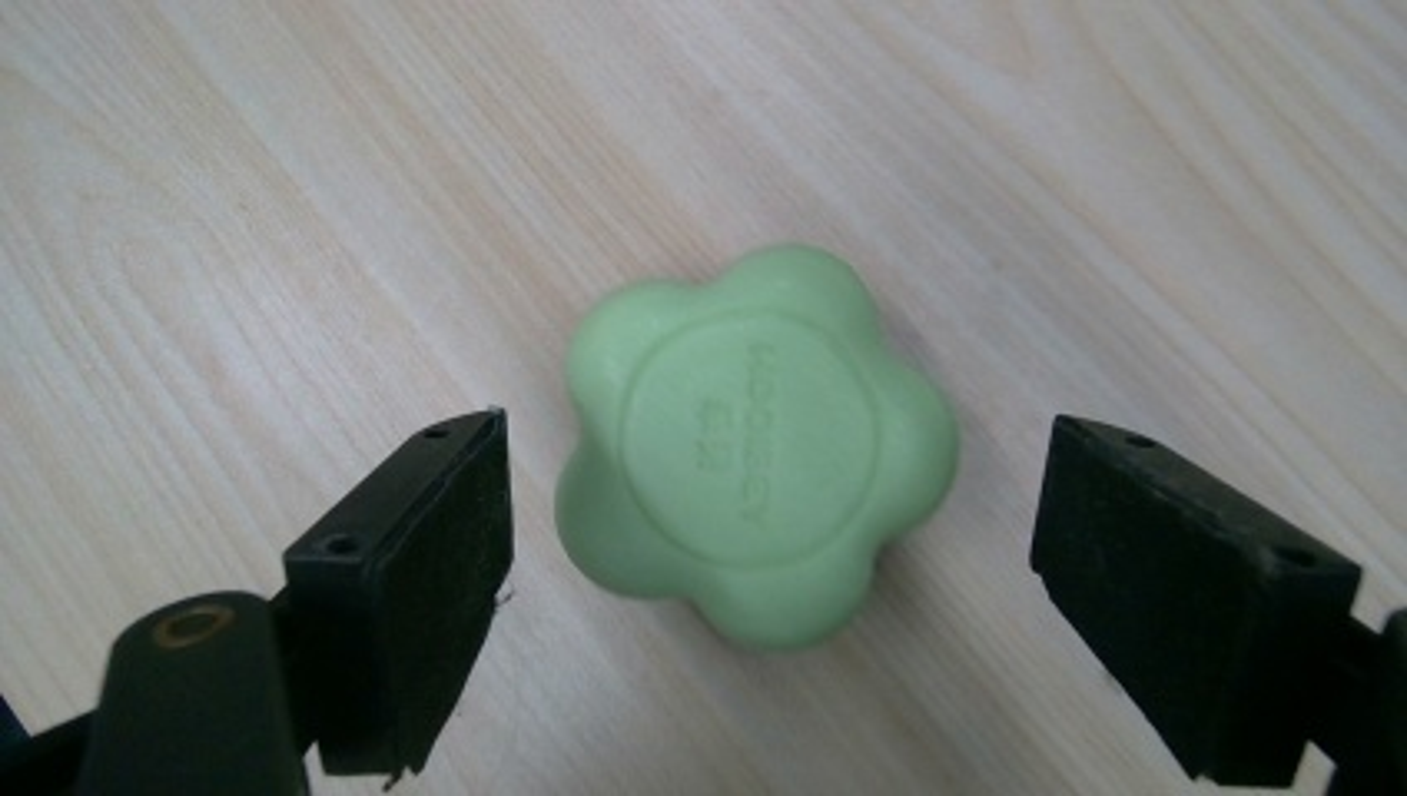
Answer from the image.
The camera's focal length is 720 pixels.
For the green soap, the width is 5.8 cm.
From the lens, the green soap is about 10.8 cm away.
